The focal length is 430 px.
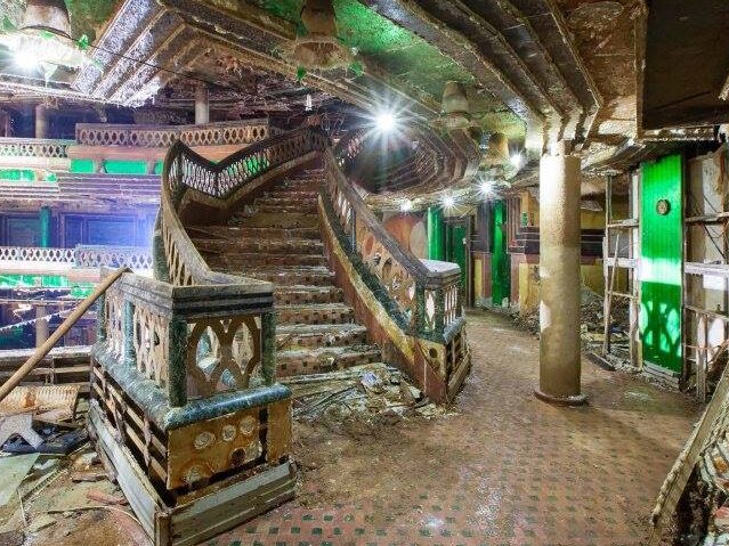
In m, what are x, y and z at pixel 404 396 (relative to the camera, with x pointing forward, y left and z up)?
(5.83, -0.53, -1.68)

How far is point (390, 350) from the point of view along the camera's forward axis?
654cm

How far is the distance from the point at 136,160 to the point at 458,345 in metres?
16.1

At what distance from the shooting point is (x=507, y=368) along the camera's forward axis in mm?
8420

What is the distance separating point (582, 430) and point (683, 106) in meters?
3.96

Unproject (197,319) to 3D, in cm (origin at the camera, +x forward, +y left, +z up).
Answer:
(309, 123, -34)

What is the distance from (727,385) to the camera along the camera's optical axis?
3.24 m

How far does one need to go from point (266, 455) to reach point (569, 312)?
4839 millimetres

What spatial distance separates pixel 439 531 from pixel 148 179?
17817mm

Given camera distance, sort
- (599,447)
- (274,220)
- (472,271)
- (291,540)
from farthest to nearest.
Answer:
(472,271), (274,220), (599,447), (291,540)

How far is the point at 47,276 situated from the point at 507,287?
21025mm

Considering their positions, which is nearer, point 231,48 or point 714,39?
point 714,39

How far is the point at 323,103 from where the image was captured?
1721 cm

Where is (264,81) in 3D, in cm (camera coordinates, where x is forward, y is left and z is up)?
(1660, 397, 754)

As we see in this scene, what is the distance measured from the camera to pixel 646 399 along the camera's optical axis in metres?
6.89

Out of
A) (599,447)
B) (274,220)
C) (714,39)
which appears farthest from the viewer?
(274,220)

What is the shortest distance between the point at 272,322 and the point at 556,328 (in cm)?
459

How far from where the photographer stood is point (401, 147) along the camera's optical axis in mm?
14813

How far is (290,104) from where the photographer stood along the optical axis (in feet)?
59.3

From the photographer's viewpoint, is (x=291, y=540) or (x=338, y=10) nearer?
(x=291, y=540)

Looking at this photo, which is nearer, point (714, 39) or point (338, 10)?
point (714, 39)

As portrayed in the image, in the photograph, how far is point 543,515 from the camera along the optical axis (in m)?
3.56

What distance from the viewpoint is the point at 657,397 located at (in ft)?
23.2
